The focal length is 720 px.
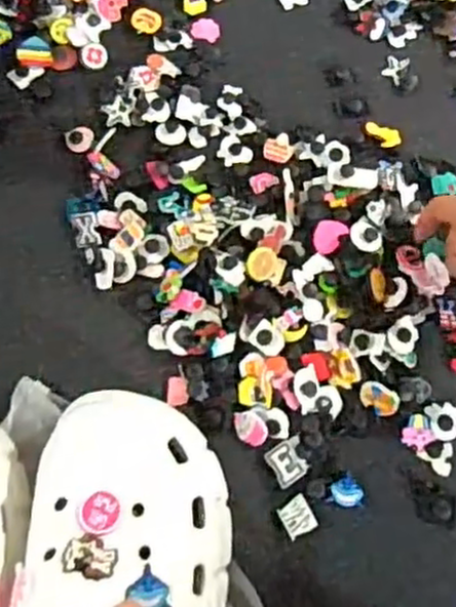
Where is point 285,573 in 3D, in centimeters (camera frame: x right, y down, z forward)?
(3.9, 17.2, 51.5)

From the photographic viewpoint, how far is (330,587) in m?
0.512

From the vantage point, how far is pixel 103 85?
594 mm

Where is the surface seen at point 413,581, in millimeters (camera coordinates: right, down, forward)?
(124, 179, 511)

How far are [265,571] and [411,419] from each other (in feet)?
0.464

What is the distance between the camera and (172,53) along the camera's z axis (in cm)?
60.1

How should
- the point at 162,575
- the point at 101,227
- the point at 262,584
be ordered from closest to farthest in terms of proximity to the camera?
the point at 162,575 < the point at 262,584 < the point at 101,227

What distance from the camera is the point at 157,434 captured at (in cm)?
47.8

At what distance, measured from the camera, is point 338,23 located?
23.91 inches

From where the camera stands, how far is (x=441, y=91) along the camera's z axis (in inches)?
23.34

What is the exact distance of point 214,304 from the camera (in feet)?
1.798

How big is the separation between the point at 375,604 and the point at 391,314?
19.0 cm

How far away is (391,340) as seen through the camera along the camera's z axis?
541mm

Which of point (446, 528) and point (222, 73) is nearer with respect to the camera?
point (446, 528)

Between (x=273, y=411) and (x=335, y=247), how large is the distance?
0.132 metres

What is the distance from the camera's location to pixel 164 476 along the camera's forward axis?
46.8cm

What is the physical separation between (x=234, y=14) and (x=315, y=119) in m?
0.126

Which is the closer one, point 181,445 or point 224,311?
point 181,445

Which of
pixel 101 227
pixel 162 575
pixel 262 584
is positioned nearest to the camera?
pixel 162 575

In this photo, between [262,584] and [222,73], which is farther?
[222,73]

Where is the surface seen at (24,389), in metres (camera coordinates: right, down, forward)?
(-0.142, 0.056, 0.539)

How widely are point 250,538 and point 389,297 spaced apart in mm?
194

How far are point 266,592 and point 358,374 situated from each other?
0.152 metres
